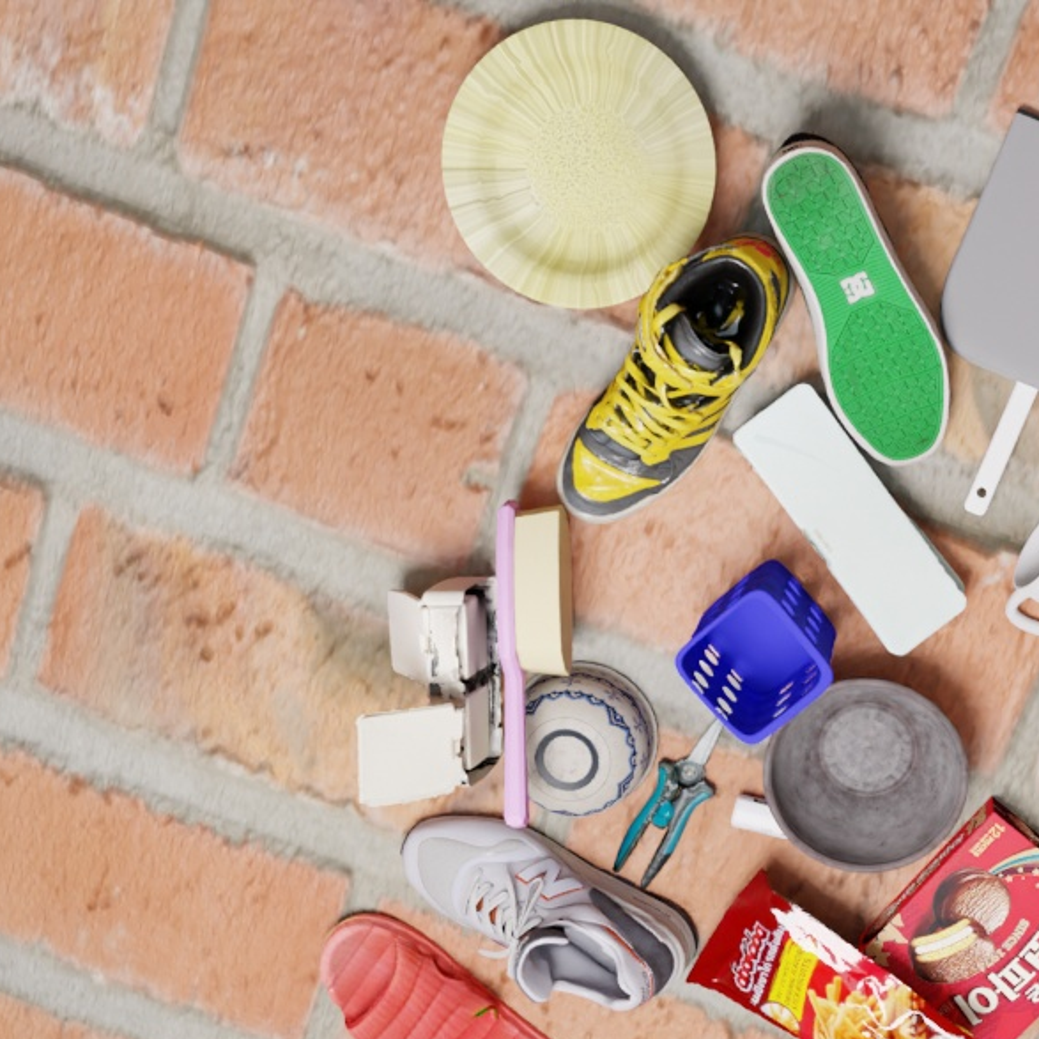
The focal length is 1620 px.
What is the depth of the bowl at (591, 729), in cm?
119.8
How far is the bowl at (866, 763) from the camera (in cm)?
117.6
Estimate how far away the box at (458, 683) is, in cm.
113.1
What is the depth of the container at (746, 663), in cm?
113.7
